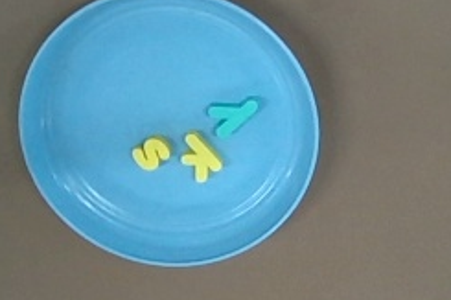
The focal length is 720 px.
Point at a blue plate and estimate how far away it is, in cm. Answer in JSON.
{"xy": [151, 63], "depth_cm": 46.9}
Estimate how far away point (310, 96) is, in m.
0.45
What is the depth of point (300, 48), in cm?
46.4
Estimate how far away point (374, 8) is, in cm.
45.1
